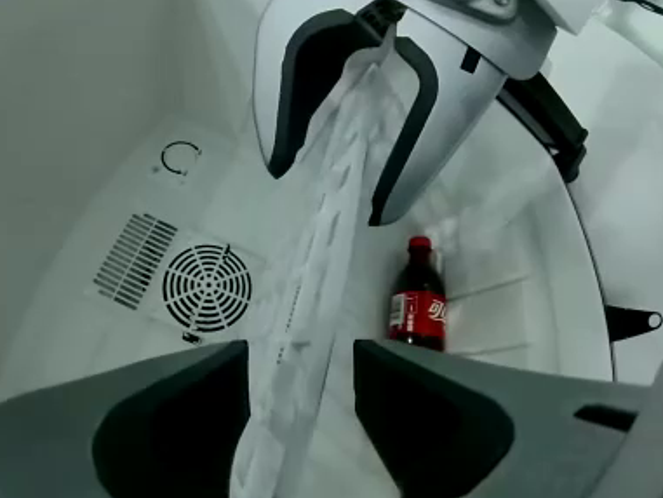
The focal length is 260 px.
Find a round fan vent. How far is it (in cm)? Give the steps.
Location: (206, 281)
Edge pixels: (164, 288), (251, 288)
Span in pixels = 251 - 164 = 87 px
Actual span: about 7.9 cm
Depth = focal length * actual span / span in pixels = 260 * 7.9 / 87 = 23.6 cm
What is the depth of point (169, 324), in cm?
20.2
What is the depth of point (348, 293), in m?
0.29
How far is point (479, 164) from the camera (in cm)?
25.3
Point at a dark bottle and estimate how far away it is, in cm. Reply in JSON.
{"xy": [420, 288], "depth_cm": 26.5}
